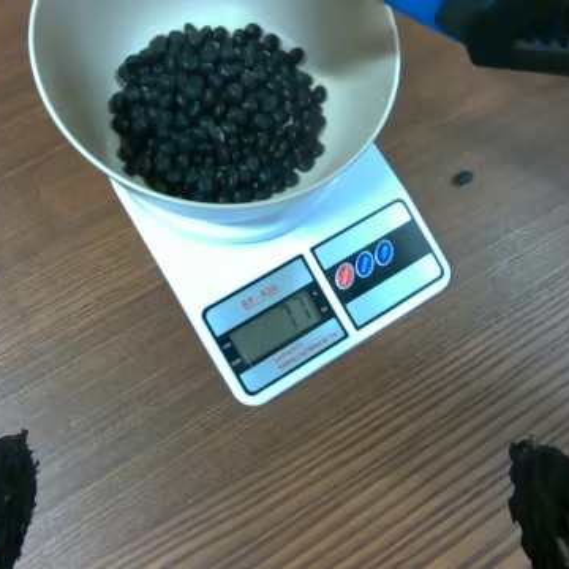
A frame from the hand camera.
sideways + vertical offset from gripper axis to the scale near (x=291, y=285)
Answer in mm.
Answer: It's 4mm to the right and 57mm down.
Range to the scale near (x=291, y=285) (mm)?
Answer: The camera is 296mm from the scale.
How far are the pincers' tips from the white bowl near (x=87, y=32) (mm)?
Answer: Around 250mm, I'd say.
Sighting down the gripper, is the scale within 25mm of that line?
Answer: no
